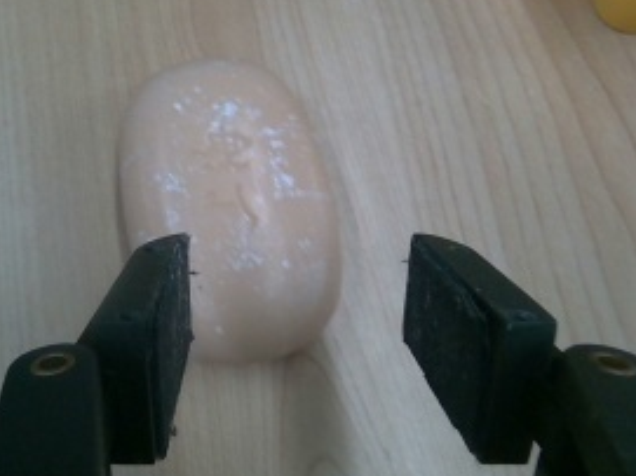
| the bun at (233, 207) camera distance | 13.0 centimetres |
| dist the surface at (609, 71) to the bun at (233, 207) | 14.4 centimetres |
| excess range of the surface at (423, 10) relative to the surface at (400, 392) | 4.2 centimetres |
